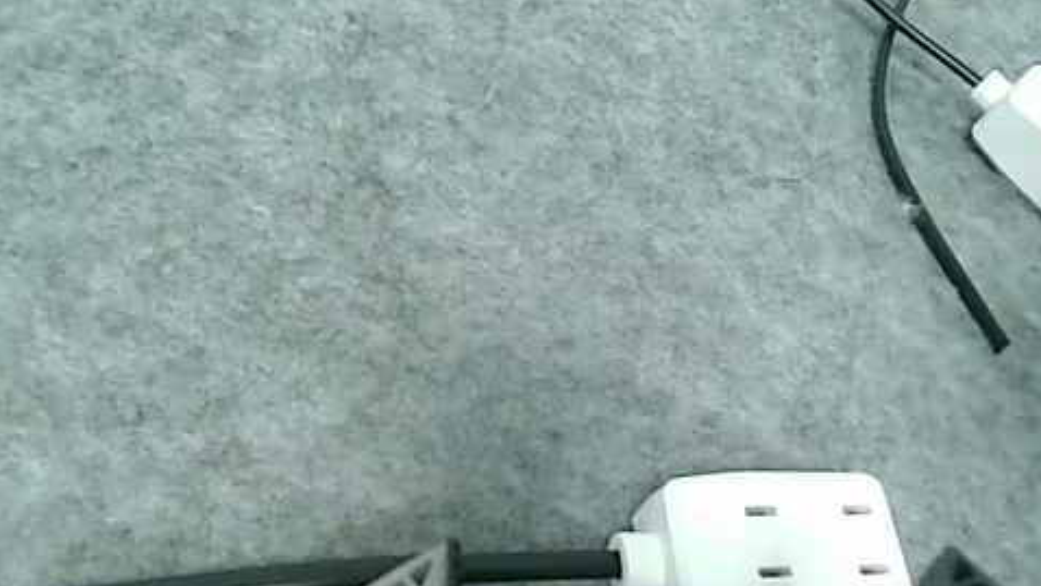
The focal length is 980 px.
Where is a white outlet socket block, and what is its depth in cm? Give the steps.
Pixel: (737, 556)
Edges: (621, 558), (902, 558)
Size in pixels = 902 - 621 = 281 px
Physical size ~ 5.5 cm
Distance from the camera = focal length * physical size / size in pixels = 980 * 5.5 / 281 = 19.2 cm
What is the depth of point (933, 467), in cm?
22.6
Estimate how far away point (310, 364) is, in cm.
19.0
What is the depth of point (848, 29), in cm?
29.6
